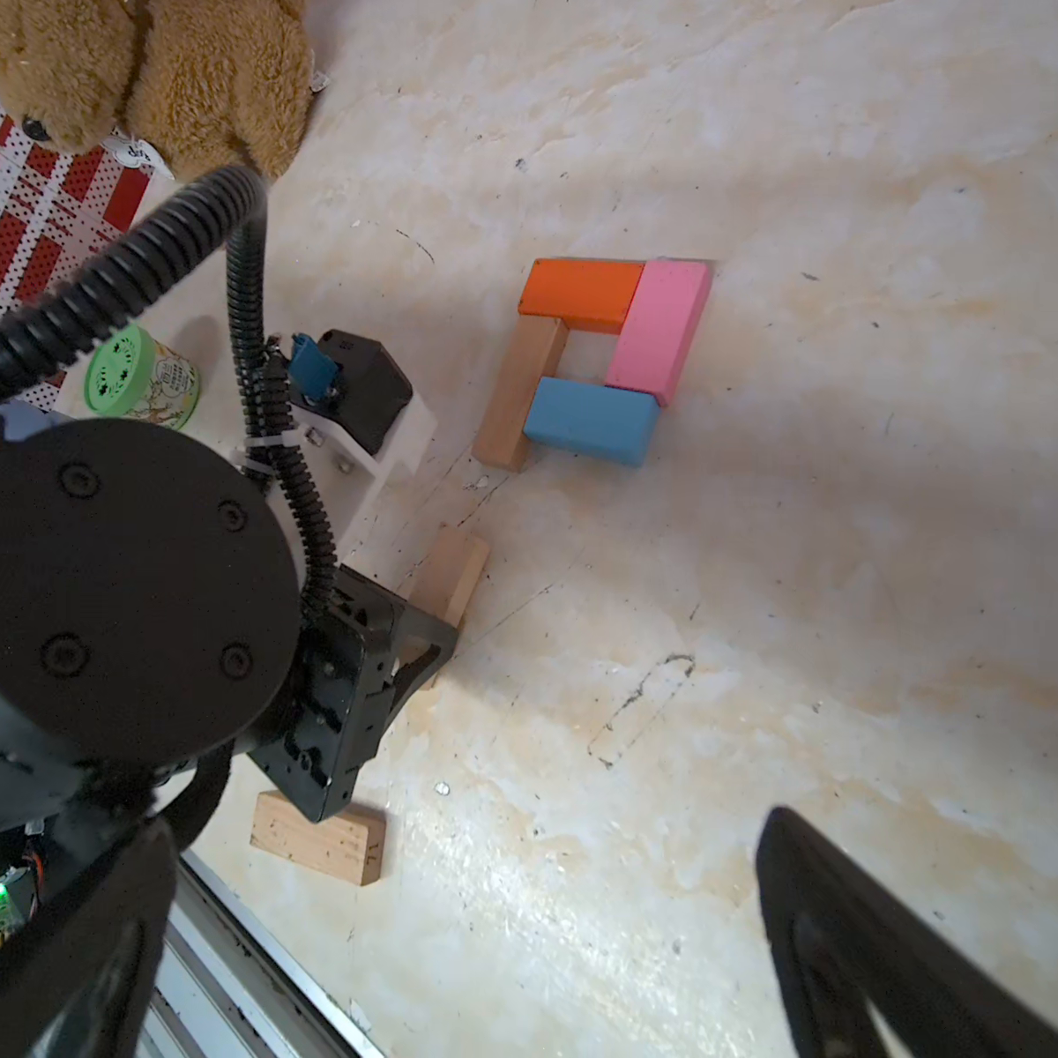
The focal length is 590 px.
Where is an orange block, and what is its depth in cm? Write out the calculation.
Location: (583, 294)
Opposite edges: (523, 290), (633, 298)
Apparent size = √((633 − 523)² + (298 − 290)²) = 110 px
Physical size ≈ 5.8 cm
Depth = focal length × physical size / apparent size = 590 × 5.8 / 110 = 31.1 cm
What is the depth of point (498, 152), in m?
0.367
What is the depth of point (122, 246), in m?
0.098
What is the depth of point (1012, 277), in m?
0.220
